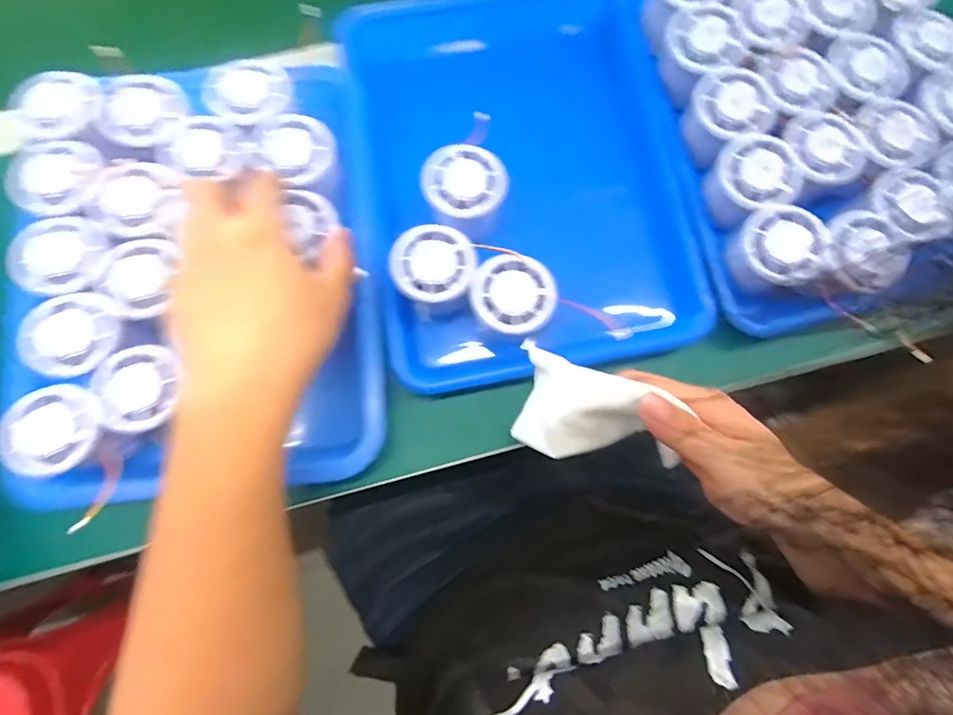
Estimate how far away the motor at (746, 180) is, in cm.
36.9
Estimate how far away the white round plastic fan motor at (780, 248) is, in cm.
35.9
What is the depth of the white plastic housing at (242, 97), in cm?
36.1
